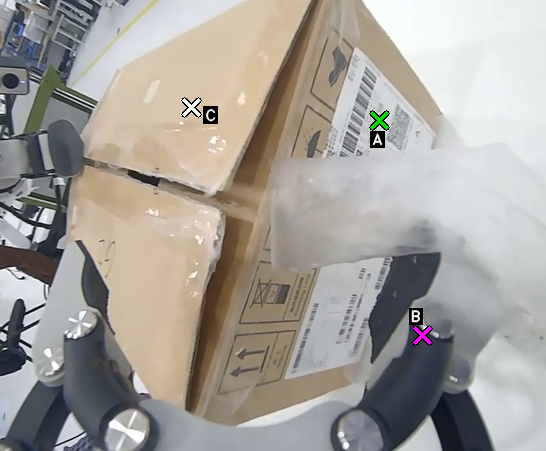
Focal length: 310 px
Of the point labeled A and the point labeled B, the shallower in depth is the point labeled B.
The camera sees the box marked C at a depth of 17.9 centimetres.
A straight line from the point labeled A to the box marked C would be 11.3 centimetres long.
